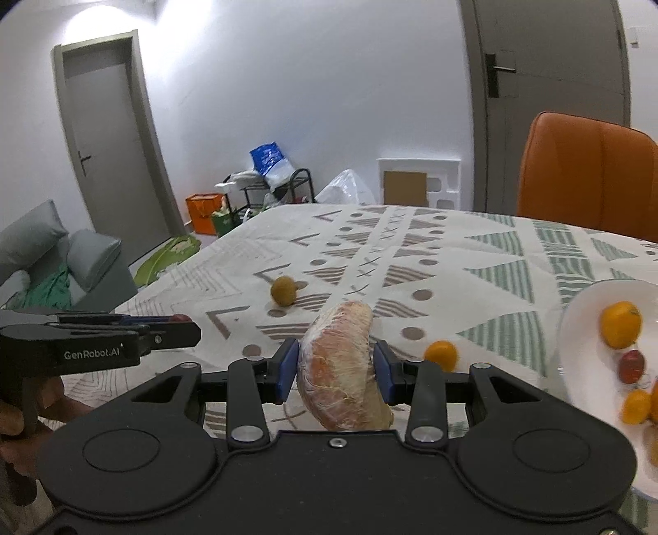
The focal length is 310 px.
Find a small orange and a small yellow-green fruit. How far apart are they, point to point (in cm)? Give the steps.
Small orange: at (442, 352), depth ≈ 19.4 cm
Small yellow-green fruit: at (284, 290), depth ≈ 28.4 cm
Gap across the image ≈ 12.6 cm
Depth gap = 28.4 − 19.4 = 9.0 cm
Total distance = √(gap across the image² + depth gap²) = √(12.6² + 9.0²) = 15.5 cm
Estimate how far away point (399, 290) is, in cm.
28.1
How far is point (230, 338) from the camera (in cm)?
26.1
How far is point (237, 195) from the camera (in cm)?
207.5
